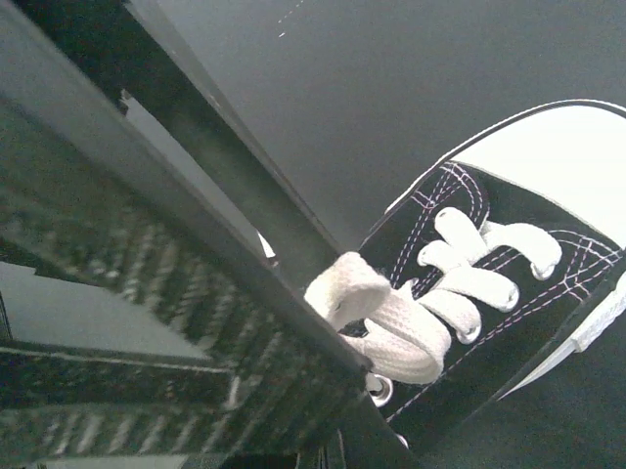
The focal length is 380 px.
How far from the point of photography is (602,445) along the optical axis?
0.13m

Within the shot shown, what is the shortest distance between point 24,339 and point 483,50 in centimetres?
35.8

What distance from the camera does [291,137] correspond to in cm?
25.5

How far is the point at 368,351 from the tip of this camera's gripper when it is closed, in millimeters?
16

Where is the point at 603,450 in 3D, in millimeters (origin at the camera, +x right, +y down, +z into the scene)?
(98, 72, 127)

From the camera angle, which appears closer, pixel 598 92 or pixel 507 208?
pixel 507 208

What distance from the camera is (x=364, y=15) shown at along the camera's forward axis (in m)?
0.29

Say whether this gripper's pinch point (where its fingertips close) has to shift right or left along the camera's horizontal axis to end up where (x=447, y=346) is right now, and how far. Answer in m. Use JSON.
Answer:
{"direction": "right", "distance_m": 0.029}

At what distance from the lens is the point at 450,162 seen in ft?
0.53

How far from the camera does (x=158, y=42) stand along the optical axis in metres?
0.08

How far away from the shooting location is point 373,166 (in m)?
0.22

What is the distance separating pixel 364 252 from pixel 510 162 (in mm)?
66

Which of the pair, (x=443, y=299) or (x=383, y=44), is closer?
(x=443, y=299)

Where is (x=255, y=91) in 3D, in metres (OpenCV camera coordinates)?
(-0.041, -0.112, 0.295)

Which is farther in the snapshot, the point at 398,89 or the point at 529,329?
the point at 398,89

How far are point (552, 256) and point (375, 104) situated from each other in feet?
0.51

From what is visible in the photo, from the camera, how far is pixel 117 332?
234 millimetres

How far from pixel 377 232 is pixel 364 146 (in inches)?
3.14

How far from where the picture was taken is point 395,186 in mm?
206

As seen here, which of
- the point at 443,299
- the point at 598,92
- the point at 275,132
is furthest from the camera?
the point at 275,132

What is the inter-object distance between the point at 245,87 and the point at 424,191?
0.20 metres

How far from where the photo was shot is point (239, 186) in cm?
9.4

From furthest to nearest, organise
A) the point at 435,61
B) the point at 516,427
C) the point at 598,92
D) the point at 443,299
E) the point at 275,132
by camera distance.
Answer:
1. the point at 275,132
2. the point at 435,61
3. the point at 598,92
4. the point at 516,427
5. the point at 443,299

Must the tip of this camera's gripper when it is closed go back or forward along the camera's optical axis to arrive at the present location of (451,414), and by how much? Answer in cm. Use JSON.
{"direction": "forward", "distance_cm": 3.1}

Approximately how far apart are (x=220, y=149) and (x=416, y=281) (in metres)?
0.08

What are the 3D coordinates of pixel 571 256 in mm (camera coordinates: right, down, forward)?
(83, 7, 120)

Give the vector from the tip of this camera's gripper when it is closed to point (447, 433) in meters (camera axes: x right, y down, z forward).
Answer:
(0.046, 0.036, 0.037)
